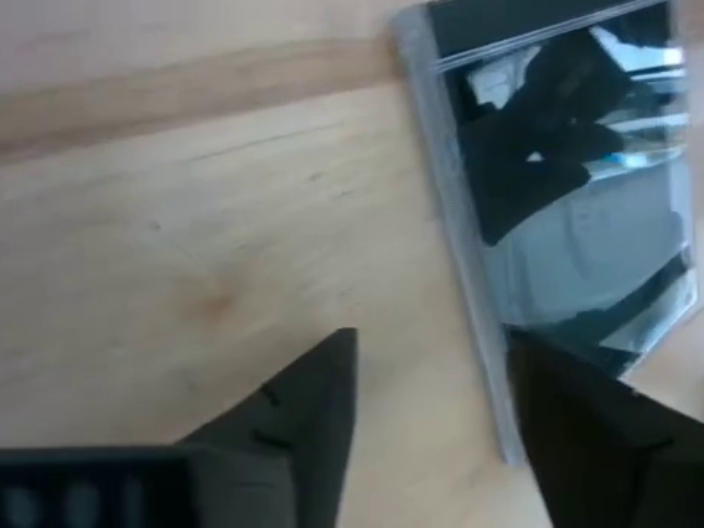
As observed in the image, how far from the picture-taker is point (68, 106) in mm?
82

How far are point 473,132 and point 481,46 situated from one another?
0.92 inches

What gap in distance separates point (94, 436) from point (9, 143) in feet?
0.17

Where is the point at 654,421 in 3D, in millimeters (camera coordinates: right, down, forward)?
(42, 22, 61)

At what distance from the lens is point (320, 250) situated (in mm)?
110

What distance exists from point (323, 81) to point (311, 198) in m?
0.03

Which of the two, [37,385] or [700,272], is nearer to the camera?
[37,385]

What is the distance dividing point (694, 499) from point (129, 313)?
9.0cm

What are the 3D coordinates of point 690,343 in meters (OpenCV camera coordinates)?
(0.172, 0.041, 0.226)

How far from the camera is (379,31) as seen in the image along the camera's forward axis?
0.363 ft

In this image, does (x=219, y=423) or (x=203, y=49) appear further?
(x=203, y=49)

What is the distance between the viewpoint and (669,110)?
18.6 centimetres

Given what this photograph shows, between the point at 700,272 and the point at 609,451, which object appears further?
the point at 700,272

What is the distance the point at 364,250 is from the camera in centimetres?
11.6

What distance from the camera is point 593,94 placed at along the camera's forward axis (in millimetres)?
157

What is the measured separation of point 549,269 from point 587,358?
0.05 m

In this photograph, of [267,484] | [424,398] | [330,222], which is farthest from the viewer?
[424,398]

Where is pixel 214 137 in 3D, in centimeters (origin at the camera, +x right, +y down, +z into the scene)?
(-2.6, -2.5, 9.5)

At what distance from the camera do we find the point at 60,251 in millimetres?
84

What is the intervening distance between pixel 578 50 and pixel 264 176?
0.12m

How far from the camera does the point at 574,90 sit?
0.498 ft

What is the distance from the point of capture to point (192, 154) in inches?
3.67

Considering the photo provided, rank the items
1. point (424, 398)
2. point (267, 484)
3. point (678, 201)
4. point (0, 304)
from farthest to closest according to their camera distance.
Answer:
point (678, 201)
point (424, 398)
point (0, 304)
point (267, 484)
